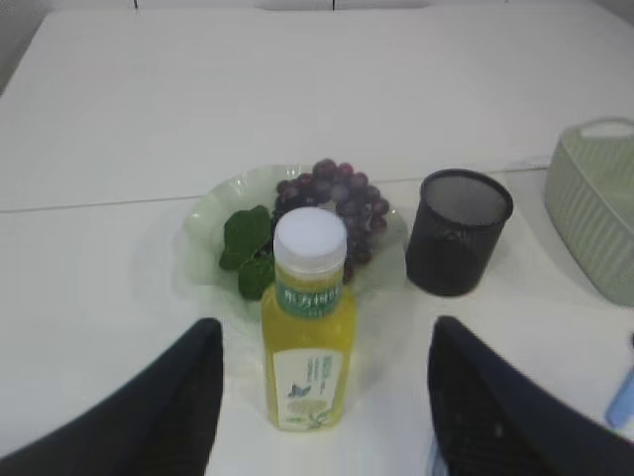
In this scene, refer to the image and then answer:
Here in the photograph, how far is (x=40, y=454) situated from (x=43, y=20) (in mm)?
1108

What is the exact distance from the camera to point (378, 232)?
0.492 m

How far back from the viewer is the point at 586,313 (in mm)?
484

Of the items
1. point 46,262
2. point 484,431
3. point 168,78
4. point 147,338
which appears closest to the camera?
point 484,431

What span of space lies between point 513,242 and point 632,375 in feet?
0.564

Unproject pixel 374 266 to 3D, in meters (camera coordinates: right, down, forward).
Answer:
(0.056, 0.043, 0.474)

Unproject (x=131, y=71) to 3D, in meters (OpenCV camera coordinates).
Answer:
(-0.301, -0.243, 0.797)

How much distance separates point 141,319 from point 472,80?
0.648 m

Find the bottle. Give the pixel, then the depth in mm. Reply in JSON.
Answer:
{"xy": [309, 321], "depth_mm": 292}

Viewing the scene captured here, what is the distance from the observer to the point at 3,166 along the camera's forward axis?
614 mm

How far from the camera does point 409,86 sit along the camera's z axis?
80.0 centimetres

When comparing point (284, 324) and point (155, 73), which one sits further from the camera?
point (155, 73)

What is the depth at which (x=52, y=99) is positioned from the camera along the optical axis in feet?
2.393

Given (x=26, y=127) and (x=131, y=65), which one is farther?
(x=131, y=65)

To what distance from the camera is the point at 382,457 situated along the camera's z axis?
379 mm

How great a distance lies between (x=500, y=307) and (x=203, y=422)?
0.436 m

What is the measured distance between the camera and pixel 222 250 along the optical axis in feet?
1.595

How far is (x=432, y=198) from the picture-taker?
0.480 meters
